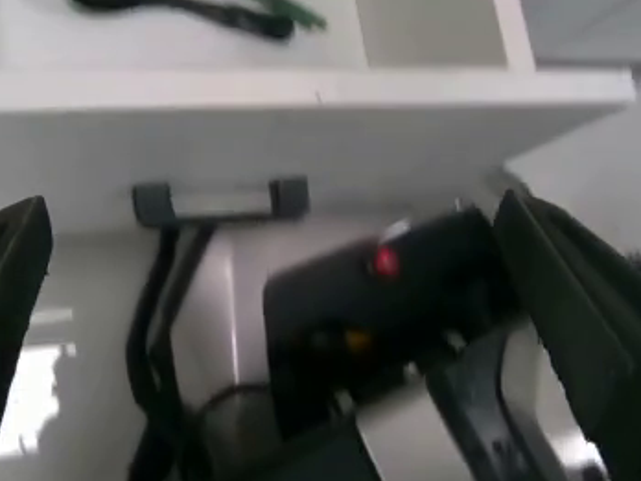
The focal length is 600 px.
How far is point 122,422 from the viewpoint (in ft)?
2.260

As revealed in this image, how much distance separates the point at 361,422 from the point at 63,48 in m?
0.319

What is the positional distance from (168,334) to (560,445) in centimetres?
30.9

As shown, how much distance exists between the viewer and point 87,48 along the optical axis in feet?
1.344

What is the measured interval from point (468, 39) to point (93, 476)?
593 mm

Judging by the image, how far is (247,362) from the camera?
506mm

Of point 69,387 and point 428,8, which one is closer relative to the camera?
point 428,8

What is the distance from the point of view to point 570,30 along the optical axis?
816 mm

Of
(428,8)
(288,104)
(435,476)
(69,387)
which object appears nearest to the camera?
(288,104)

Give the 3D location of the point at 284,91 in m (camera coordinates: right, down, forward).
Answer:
(-0.016, -0.063, 0.255)

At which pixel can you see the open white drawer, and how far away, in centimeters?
[196, 96], 23.7 centimeters

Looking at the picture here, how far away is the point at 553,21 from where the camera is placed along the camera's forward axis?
2.579 ft

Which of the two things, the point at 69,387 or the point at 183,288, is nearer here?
the point at 183,288

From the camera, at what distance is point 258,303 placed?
0.524 metres

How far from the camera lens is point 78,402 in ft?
2.234

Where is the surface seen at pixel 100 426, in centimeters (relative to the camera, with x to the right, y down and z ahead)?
(-26.1, 22.1, 67.7)

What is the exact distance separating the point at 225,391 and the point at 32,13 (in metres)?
0.323

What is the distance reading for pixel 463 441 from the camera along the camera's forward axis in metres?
0.342
